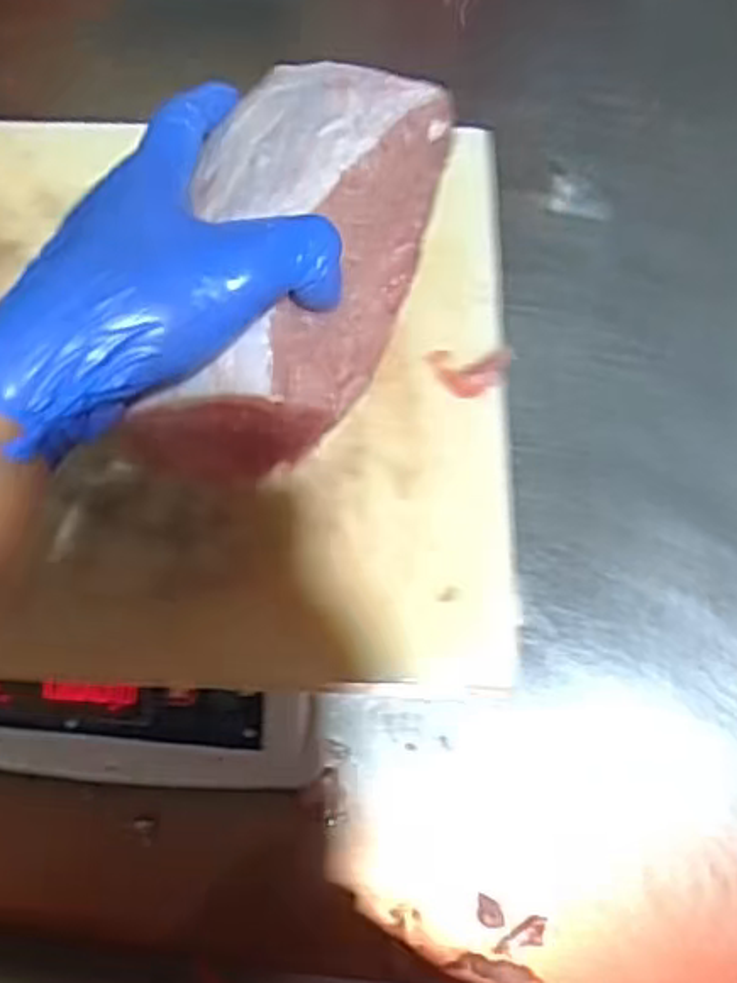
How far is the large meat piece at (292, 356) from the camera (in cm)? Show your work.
Endpoints: (345, 62), (223, 481)
Physical span ≈ 15.6 cm
Span in the image = √((345 − 223)² + (481 − 62)²) = 436 px
Focal length ≈ 1000 px
Depth = focal length × physical span ÷ span in the image = 1000 × 15.6 ÷ 436 = 35.8 cm
